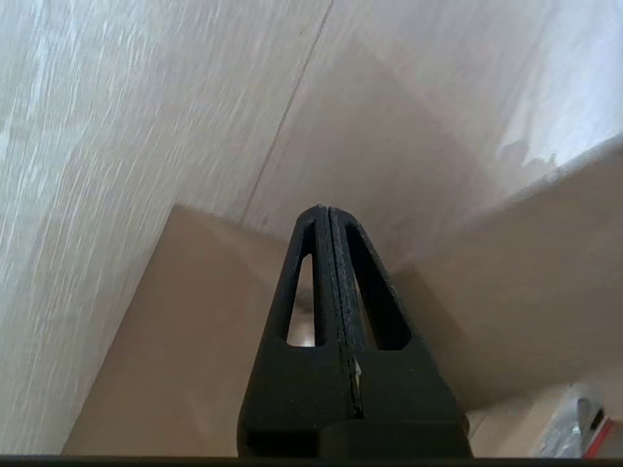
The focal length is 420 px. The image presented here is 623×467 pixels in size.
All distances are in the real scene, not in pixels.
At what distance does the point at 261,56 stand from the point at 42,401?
0.730ft

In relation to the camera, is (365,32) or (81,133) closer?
(81,133)

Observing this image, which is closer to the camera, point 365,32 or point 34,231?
point 34,231

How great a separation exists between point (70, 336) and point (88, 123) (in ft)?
0.37

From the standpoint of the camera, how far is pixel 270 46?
8.88 inches

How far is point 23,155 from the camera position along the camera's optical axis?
0.17 m

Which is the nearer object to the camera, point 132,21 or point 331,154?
point 132,21

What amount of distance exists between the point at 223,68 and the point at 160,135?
0.05m

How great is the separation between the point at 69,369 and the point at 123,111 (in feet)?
0.47

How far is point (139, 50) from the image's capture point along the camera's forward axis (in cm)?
18.9

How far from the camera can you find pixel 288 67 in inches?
9.28

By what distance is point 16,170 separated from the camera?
0.17 metres

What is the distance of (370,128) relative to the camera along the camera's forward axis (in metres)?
0.29

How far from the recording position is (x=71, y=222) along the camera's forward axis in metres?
0.20

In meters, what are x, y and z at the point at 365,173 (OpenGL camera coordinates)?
(0.038, 0.042, -0.298)

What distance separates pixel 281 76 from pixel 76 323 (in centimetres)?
17.5

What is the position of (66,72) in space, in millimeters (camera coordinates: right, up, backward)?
(-105, 69, -174)

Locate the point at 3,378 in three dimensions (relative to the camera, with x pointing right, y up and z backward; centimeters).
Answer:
(-15.7, -7.4, -20.2)

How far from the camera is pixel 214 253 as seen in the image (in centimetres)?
20.1

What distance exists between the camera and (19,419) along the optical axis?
0.21m

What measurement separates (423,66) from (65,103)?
22.5 centimetres
